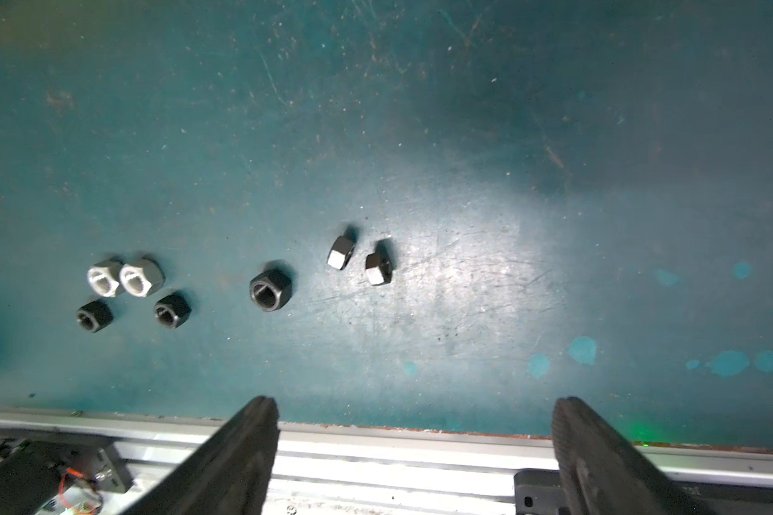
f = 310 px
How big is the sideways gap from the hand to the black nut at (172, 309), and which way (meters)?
Left: 0.178 meters
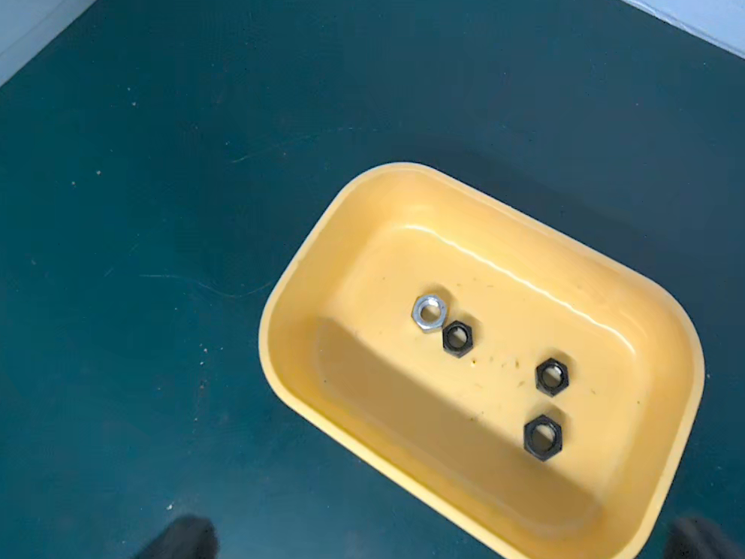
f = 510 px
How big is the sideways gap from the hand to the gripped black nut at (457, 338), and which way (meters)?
Right: 0.019 meters
